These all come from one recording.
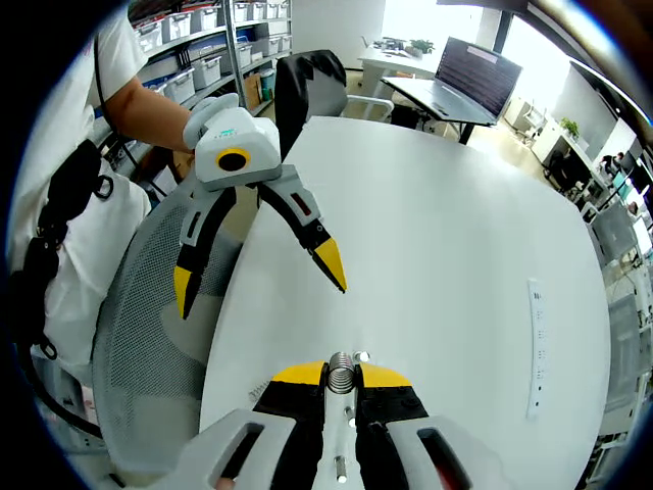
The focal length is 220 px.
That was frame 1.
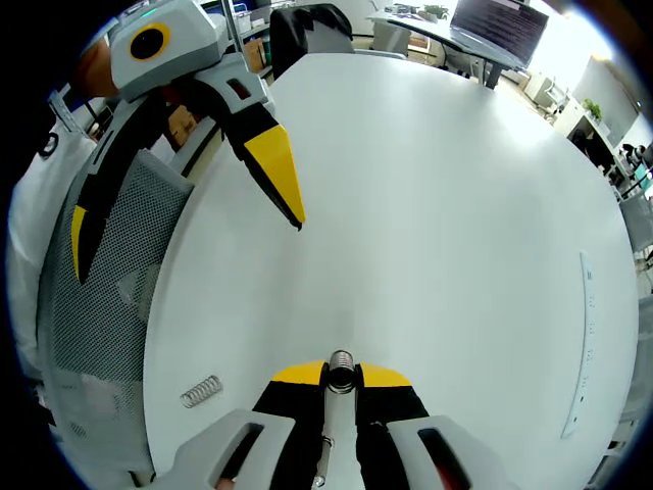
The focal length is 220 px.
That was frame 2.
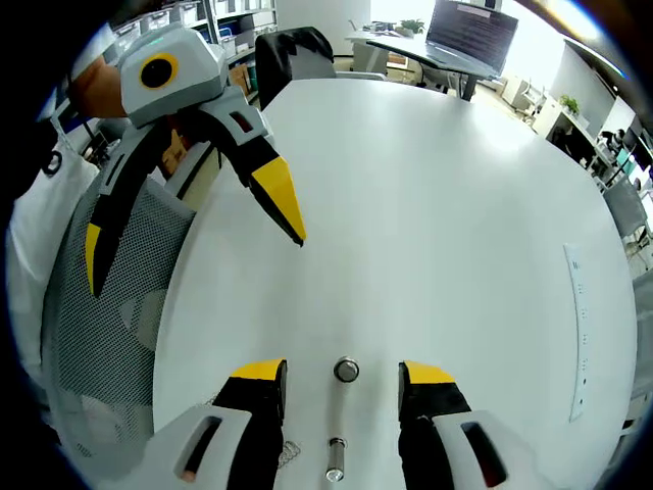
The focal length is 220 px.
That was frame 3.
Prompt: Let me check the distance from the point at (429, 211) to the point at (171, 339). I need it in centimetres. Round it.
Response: 32

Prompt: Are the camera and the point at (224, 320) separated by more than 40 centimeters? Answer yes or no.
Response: no

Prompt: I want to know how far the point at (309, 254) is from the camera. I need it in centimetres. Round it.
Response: 21

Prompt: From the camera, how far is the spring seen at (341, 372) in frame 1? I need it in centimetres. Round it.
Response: 10

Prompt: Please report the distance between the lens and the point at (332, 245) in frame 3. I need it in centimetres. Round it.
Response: 21

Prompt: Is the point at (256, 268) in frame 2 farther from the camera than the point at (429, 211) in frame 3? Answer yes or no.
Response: no

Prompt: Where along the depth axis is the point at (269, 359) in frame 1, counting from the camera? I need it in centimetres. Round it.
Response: 26

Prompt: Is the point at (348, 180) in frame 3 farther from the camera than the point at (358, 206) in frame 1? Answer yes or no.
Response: no

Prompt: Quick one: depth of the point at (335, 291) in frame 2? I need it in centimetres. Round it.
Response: 17

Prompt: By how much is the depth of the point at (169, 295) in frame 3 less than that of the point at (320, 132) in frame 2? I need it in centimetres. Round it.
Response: 4

